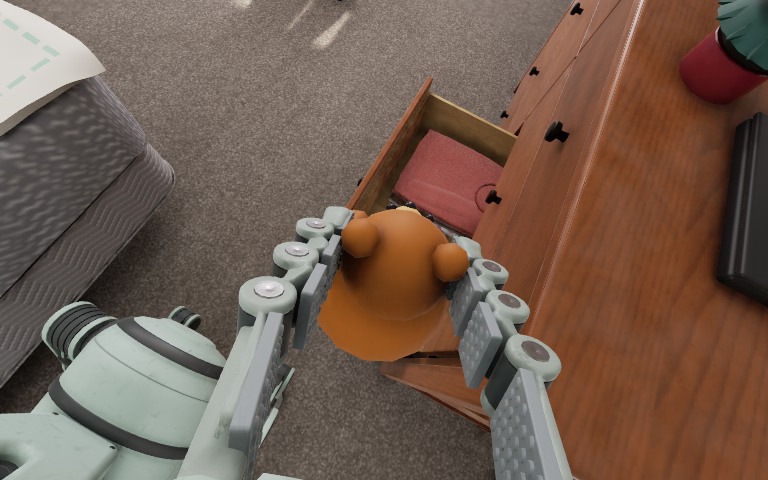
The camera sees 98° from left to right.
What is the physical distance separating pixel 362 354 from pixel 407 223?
0.288 ft

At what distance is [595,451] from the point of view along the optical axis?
23.1 centimetres

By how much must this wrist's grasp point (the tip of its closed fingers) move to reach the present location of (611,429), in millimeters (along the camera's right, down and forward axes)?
(153, 124, 88)

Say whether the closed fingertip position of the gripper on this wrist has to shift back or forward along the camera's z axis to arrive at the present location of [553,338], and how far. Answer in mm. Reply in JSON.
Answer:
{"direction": "forward", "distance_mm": 104}

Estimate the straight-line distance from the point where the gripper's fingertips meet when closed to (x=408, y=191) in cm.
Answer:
78.7

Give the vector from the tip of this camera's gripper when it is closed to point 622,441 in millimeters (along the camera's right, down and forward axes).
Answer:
(160, 131, 86)

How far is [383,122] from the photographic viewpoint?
146.6 cm

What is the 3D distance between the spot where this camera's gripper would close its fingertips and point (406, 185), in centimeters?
79.5

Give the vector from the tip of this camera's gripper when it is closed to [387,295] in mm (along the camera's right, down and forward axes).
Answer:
(-5, 12, -20)

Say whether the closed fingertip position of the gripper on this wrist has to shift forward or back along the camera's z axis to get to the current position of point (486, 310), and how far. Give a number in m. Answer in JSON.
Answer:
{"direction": "back", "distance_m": 0.040}

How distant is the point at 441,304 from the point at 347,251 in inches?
2.84

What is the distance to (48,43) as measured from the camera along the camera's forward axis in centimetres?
62.2

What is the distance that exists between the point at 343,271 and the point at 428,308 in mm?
39

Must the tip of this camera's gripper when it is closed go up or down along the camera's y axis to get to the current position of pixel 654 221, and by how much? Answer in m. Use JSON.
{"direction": "up", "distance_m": 0.026}

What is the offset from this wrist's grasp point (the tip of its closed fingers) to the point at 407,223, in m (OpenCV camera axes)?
(0.003, -0.016, -0.015)

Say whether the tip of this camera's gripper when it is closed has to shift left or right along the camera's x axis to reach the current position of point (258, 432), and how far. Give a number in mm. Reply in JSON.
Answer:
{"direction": "left", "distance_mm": 31}

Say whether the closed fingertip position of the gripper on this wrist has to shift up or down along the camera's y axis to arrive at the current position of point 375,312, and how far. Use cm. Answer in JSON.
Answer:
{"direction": "down", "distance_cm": 2.1}

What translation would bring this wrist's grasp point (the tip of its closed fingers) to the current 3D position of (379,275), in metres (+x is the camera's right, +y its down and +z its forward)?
(-0.008, 0.004, -0.021)

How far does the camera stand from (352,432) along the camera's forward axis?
1064 millimetres

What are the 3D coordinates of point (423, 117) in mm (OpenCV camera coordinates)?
(121, -376, 1036)
